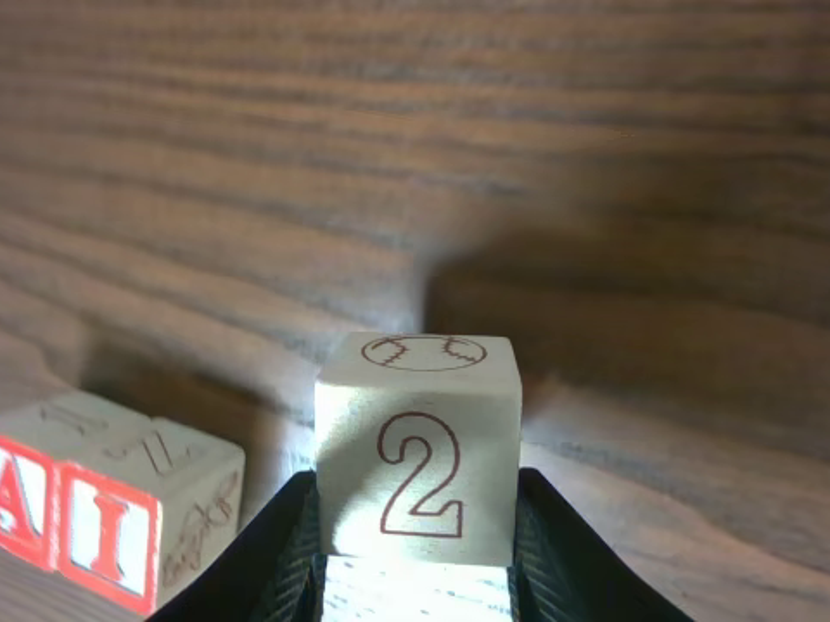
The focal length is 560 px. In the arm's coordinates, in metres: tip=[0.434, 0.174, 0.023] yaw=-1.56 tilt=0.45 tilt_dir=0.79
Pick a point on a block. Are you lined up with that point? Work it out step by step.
Block: at (419, 391)
Going straight down, the gripper lands at: (406, 514)
Offset right in the picture ≈ 0.004 m
Offset up in the picture ≈ 0.023 m
Picture right, in the arm's axes = (cos(yaw), sin(yaw)) = (cos(-1.56), sin(-1.56)) = (0.011, -1.000)
Picture up, in the arm's axes = (-sin(yaw), cos(yaw)) = (1.000, 0.011)
Move = offset right * picture right + offset up * picture up = 0.004 * (0.011, -1.000) + 0.023 * (1.000, 0.011) = (0.023, -0.004) m
Target = tip + move = (0.434, 0.174) + (0.023, -0.004) = (0.457, 0.170) m
Length of the move = sqrt(0.023^2 + (-0.004)^2) = 0.023 m
Lined up (within 0.02 m)? 0.023 >= 0.02, so no
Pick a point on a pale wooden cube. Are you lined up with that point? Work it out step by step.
Pale wooden cube: at (19, 443)
Going straight down, the gripper lands at: (406, 514)
Offset right in the picture ≈ -0.099 m
Offset up in the picture ≈ -0.002 m
Picture right, in the arm's axes = (cos(yaw), sin(yaw)) = (cos(-1.56), sin(-1.56)) = (0.011, -1.000)
Picture up, in the arm's axes = (-sin(yaw), cos(yaw)) = (1.000, 0.011)
Move = offset right * picture right + offset up * picture up = -0.099 * (0.011, -1.000) + (-0.002) * (1.000, 0.011) = (-0.003, 0.099) m
Target = tip + move = (0.434, 0.174) + (-0.003, 0.099) = (0.431, 0.273) m
Length of the move = sqrt((-0.003)^2 + 0.099^2) = 0.099 m
Lined up (within 0.02 m)? 0.099 >= 0.02, so no
